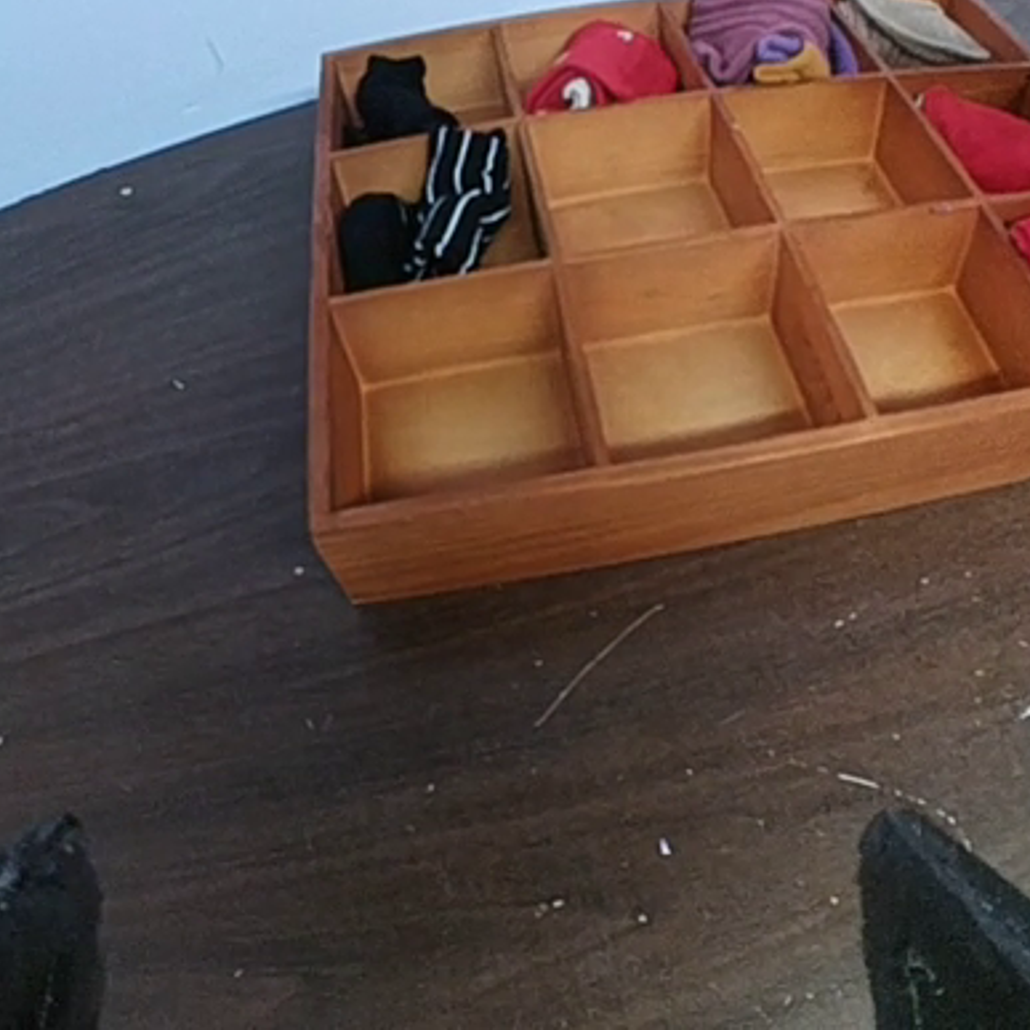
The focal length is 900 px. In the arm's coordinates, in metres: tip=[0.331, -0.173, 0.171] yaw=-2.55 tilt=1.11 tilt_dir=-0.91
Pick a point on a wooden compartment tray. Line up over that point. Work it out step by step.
Wooden compartment tray: pixel (751, 318)
Going straight down, the gripper lands at: (559, 956)
Gap right in the picture ≈ 0.084 m
Gap up in the picture ≈ 0.216 m
Picture right, in the arm's axes = (cos(yaw), sin(yaw)) = (cos(-2.55), sin(-2.55)) = (-0.830, -0.558)
Picture up, in the arm's axes = (-sin(yaw), cos(yaw)) = (0.558, -0.830)
Move = gap right × picture right + gap up × picture up = 0.084 × (-0.830, -0.558) + 0.216 × (0.558, -0.830) = (0.051, -0.226) m
New position = tip + move = (0.331, -0.173) + (0.051, -0.226) = (0.382, -0.399) m
Length of the move = √(0.051² + (-0.226)²) = 0.232 m
Lined up before the move (within 0.02 m)? 0.232 ≥ 0.02, so no
